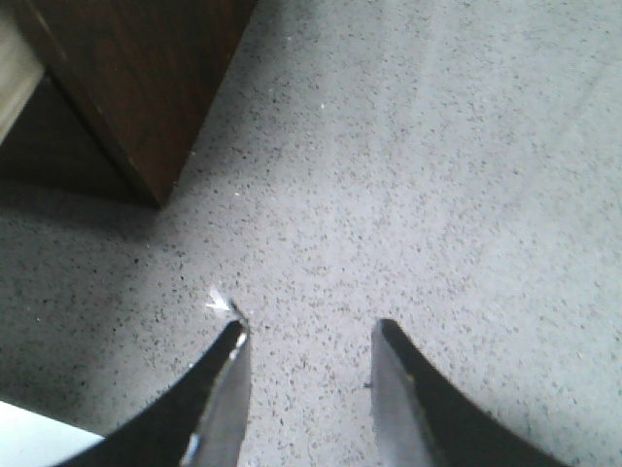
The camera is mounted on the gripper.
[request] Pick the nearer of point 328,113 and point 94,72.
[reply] point 94,72
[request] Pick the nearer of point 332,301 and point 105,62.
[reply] point 105,62
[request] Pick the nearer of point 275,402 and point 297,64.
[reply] point 275,402
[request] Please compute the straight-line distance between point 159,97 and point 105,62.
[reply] 5.2 cm
